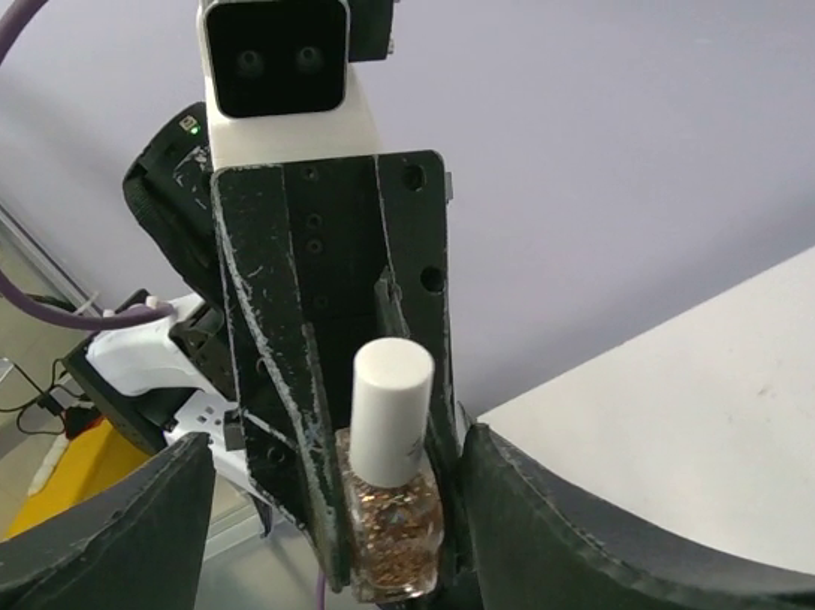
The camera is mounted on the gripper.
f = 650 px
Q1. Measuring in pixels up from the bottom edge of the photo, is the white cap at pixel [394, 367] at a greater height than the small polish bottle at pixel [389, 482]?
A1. Yes

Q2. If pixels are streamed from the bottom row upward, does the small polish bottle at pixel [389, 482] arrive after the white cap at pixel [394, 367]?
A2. No

